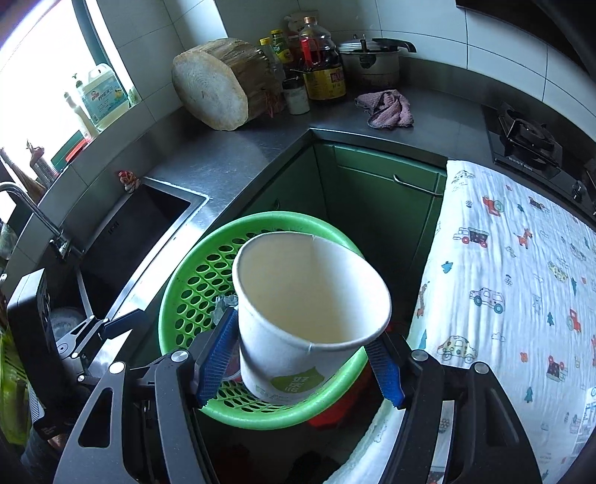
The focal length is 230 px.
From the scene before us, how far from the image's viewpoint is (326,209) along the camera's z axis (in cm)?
72.0

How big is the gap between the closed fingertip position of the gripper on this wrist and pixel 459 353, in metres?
0.176

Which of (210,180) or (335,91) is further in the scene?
(335,91)

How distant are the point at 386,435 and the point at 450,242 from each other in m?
0.233

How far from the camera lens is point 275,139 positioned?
19.37 inches

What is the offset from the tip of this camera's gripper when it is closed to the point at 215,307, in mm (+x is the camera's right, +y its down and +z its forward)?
(-135, 52, 222)

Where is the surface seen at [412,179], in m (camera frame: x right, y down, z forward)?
(0.259, -0.166, 0.448)

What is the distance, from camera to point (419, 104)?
1.626ft

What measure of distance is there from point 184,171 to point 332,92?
0.466 metres

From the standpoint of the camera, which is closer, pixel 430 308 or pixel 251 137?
pixel 430 308

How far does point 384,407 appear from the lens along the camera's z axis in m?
0.186

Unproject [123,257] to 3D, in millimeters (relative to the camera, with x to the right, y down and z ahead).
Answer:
(-545, 11, 569)

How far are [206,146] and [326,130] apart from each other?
1.113 ft

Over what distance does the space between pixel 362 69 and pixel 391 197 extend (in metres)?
0.426

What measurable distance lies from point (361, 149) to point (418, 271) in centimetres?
44.6

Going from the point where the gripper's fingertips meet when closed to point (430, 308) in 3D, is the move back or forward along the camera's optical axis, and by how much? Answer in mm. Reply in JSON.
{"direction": "forward", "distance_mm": 89}

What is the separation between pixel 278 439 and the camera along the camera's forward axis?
0.727 meters

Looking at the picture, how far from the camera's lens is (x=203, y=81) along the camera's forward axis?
1.486ft

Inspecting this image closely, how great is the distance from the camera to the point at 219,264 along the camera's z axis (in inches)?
13.30

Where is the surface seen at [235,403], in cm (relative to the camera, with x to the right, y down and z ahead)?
(-6.9, 16.8, 21.0)

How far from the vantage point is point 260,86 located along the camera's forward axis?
425mm

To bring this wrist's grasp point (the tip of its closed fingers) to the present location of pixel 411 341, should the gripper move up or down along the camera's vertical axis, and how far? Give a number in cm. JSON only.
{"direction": "down", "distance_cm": 6.4}

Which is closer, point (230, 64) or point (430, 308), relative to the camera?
point (430, 308)

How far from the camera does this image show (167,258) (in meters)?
0.353

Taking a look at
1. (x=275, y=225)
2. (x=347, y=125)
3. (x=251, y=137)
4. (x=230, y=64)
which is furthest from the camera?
(x=251, y=137)

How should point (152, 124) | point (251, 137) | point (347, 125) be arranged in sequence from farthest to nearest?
1. point (152, 124)
2. point (251, 137)
3. point (347, 125)

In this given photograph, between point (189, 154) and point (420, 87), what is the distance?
0.831 meters
